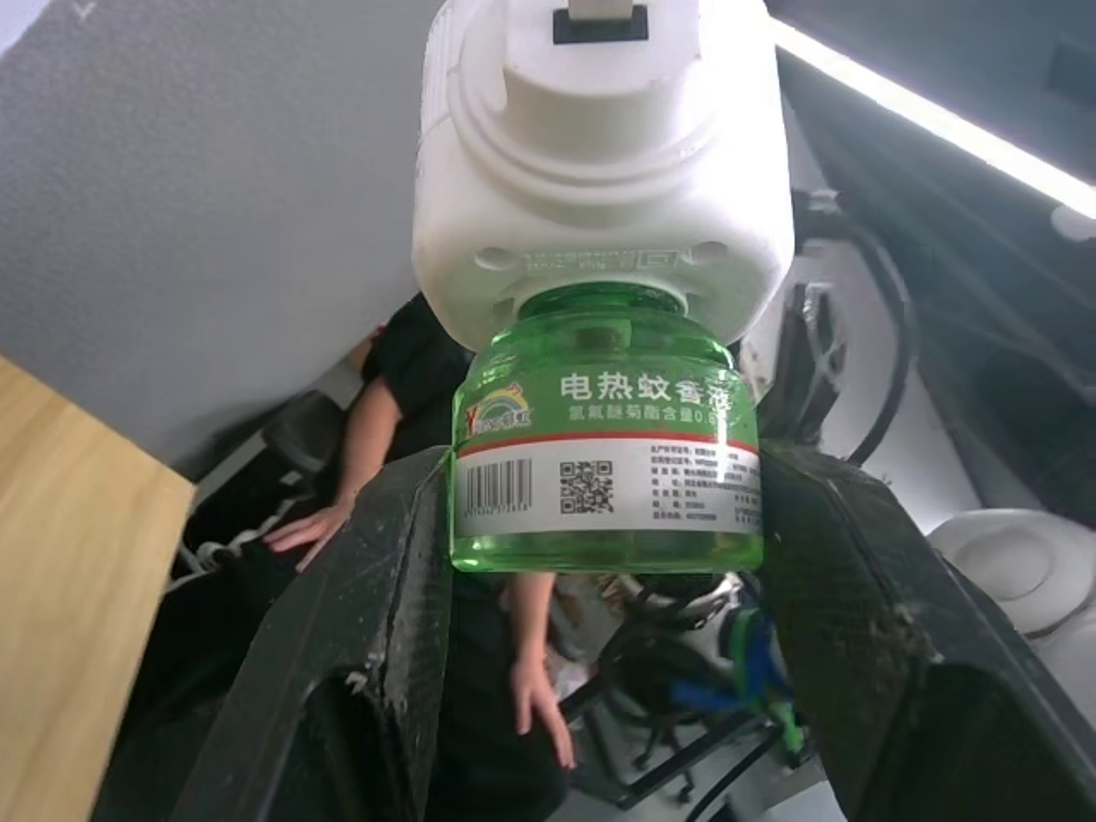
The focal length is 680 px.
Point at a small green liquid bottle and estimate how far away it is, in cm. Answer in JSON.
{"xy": [607, 427], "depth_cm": 8.1}
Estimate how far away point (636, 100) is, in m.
0.07
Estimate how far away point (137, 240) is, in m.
0.64
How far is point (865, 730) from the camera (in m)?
0.07
